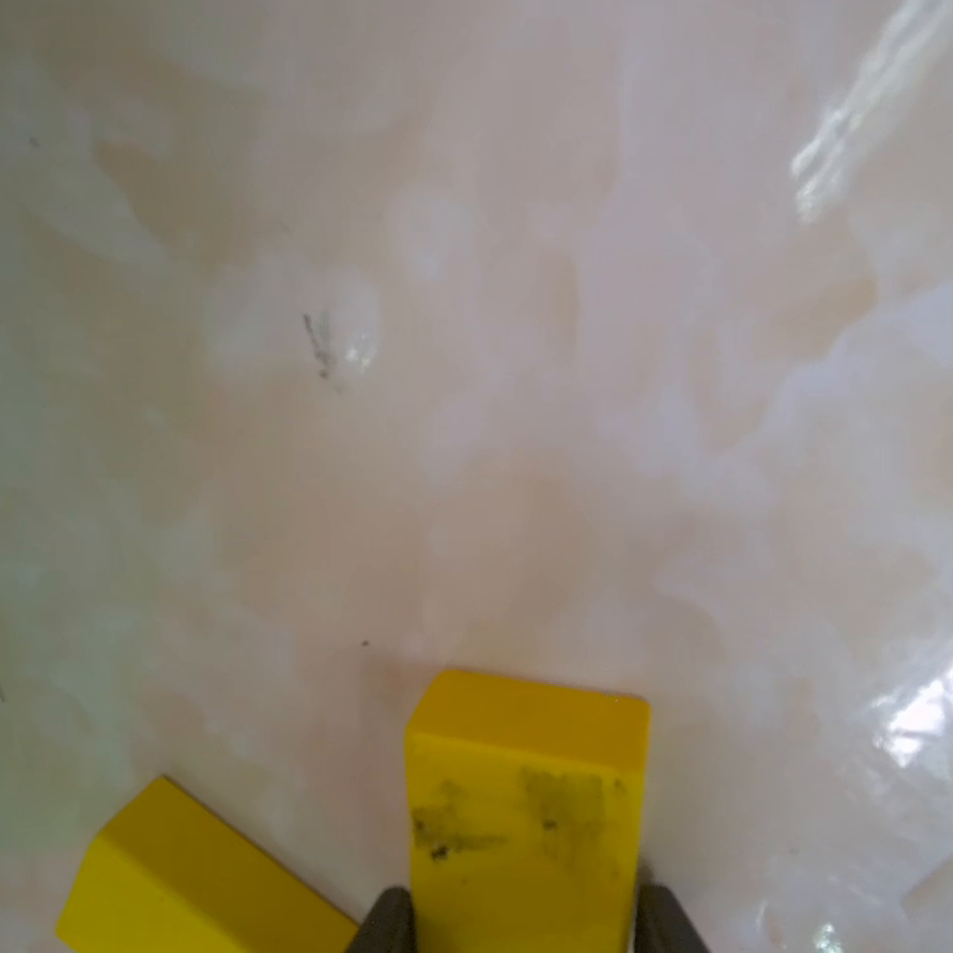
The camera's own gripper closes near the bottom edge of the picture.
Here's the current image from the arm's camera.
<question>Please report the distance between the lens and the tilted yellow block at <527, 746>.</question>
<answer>roughly 79 mm</answer>
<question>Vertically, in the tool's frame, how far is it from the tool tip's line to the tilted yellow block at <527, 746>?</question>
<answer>up: 32 mm</answer>
